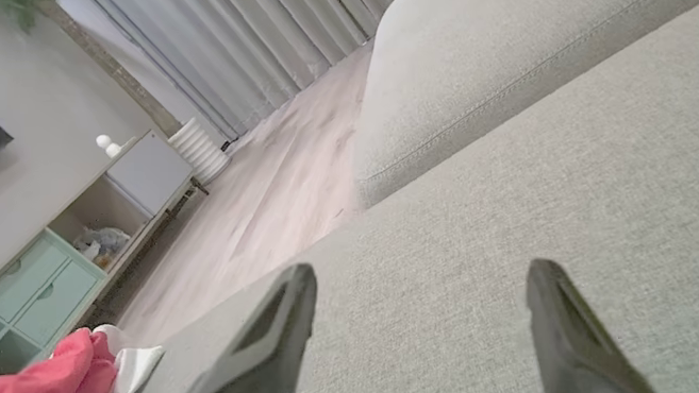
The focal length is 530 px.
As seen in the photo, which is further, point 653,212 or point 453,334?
point 453,334

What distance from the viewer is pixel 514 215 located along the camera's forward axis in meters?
0.276

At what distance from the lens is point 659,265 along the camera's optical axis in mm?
189

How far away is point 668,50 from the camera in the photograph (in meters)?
0.317

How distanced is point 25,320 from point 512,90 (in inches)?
85.72

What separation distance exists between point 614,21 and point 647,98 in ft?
0.951

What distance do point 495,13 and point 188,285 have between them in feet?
5.746

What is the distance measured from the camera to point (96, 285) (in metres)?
2.408

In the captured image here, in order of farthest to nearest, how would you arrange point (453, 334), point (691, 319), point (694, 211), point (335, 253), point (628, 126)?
point (335, 253)
point (628, 126)
point (453, 334)
point (694, 211)
point (691, 319)

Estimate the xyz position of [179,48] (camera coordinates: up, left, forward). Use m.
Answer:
(1.075, 1.225, 4.083)

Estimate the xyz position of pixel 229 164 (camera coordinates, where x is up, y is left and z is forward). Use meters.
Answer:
(0.210, 0.787, 3.636)

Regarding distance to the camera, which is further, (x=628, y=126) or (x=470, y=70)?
(x=470, y=70)

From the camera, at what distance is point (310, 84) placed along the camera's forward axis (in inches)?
159.01

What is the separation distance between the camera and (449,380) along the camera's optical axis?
218 millimetres

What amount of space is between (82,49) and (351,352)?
3.625 meters

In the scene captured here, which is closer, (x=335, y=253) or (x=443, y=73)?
(x=335, y=253)

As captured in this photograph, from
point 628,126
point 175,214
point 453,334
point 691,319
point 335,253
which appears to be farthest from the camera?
point 175,214

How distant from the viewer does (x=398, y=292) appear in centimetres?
29.5

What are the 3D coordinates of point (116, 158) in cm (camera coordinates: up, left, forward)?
(19.0, 120.0, 290.4)

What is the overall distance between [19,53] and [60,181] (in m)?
0.822

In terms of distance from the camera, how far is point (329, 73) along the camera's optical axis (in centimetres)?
381.2

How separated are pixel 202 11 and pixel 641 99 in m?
4.026

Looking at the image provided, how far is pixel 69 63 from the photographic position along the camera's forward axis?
136.61 inches
